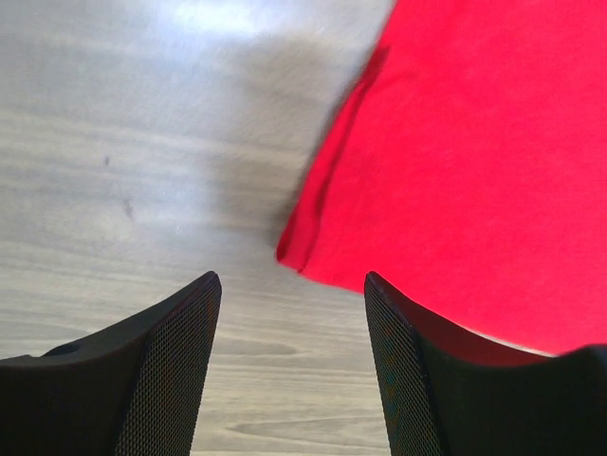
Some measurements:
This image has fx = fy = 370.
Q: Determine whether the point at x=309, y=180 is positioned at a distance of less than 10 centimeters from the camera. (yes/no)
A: no
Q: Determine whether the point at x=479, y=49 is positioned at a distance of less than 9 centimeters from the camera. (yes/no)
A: no
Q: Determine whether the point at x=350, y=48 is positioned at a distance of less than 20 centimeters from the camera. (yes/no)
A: yes
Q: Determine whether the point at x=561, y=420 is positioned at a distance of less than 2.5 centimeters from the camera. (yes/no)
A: no
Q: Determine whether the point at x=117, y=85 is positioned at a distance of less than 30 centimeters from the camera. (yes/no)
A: yes
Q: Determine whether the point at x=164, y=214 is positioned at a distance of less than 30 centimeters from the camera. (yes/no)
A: yes
